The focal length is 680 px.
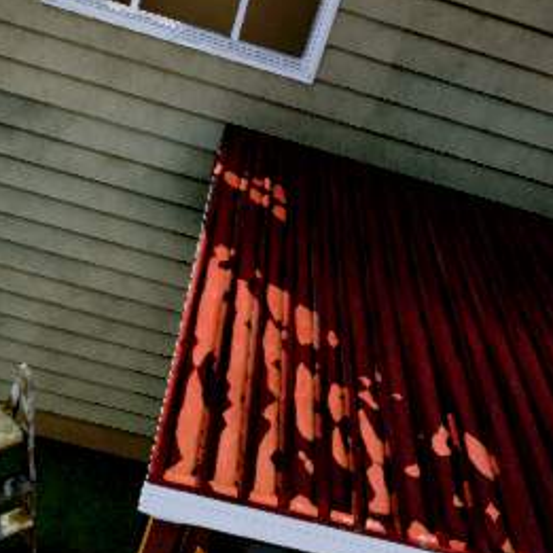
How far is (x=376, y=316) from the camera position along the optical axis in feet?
12.4

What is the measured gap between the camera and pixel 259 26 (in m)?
7.66

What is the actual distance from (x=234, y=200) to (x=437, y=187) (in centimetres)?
187

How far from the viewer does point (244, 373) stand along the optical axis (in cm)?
314

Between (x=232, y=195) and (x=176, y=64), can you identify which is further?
(x=176, y=64)

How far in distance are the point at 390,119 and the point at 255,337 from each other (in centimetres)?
252

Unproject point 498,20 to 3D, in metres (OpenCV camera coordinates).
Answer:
(1.52, -1.78, 4.82)

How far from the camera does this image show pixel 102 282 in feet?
19.0

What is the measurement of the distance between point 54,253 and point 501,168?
3.67 meters

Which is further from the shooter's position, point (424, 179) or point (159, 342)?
point (159, 342)

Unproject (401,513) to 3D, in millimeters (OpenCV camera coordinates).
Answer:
(495, 956, 2777)

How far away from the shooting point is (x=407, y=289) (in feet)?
13.6

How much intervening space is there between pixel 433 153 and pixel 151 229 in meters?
2.31

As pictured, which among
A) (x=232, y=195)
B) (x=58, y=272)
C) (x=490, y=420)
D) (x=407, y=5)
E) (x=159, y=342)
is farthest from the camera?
(x=159, y=342)

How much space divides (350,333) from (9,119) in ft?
10.5

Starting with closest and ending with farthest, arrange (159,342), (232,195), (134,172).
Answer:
(232,195) < (134,172) < (159,342)

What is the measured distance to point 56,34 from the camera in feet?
15.7

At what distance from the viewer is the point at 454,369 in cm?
367

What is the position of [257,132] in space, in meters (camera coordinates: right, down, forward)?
(-0.16, -1.10, 5.17)

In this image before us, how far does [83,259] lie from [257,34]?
11.8ft

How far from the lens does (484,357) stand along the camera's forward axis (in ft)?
12.6

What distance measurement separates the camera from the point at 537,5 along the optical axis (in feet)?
15.7
